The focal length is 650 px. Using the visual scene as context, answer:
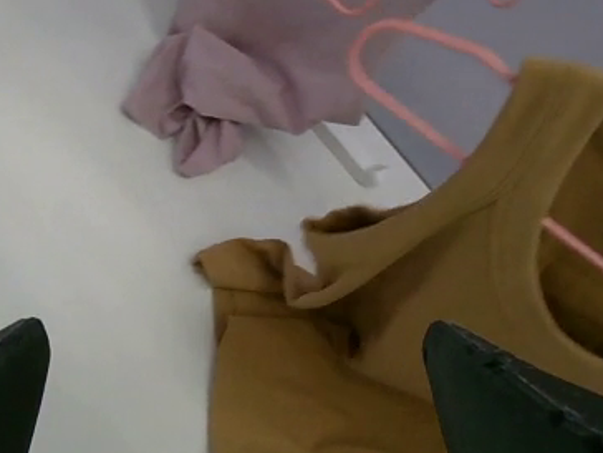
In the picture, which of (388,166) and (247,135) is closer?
(247,135)

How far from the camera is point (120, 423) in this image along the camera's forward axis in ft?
1.609

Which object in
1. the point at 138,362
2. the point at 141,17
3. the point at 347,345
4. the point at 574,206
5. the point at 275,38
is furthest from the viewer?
the point at 141,17

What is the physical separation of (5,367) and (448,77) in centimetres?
82.3

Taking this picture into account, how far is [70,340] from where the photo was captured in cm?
50.9

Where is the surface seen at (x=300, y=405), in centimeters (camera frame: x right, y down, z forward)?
(-0.1, 15.8, 56.4)

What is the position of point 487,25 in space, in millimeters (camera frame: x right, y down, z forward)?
(225, -244, 818)

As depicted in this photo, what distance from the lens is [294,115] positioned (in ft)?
2.195

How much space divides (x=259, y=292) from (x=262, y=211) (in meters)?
0.112

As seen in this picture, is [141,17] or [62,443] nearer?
[62,443]

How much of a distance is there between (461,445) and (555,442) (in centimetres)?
4.1

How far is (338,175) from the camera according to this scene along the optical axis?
0.788 meters

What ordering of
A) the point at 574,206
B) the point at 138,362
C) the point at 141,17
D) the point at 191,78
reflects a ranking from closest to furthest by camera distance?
the point at 574,206 → the point at 138,362 → the point at 191,78 → the point at 141,17

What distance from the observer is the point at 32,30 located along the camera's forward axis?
0.688 meters

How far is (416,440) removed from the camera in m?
0.563

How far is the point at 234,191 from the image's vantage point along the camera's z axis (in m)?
0.692

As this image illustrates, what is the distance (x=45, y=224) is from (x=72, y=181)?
5.8cm

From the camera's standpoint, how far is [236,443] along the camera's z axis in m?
0.506

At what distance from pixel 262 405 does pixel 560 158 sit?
0.342 metres

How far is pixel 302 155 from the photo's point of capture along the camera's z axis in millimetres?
777

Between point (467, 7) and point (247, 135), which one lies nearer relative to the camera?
point (247, 135)

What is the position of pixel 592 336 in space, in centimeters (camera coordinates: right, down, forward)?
(16.8, 6.4, 38.4)

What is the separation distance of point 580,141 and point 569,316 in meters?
0.136
